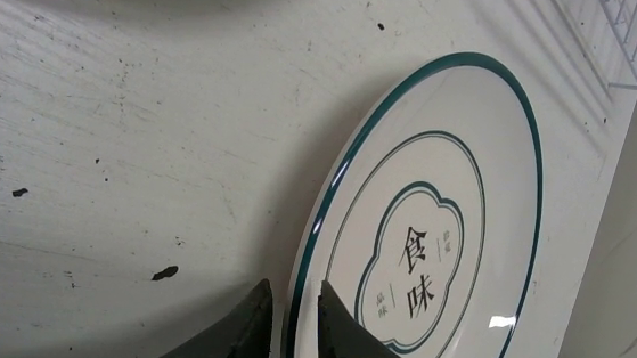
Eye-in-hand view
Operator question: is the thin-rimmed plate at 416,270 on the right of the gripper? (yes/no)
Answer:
yes
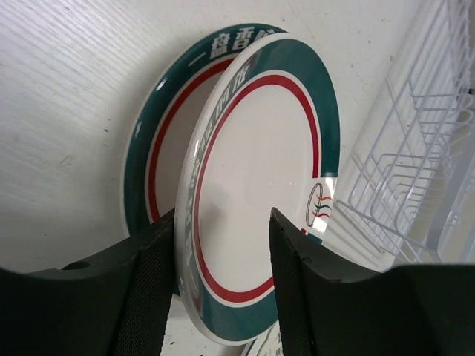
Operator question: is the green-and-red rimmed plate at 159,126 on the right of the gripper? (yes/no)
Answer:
no
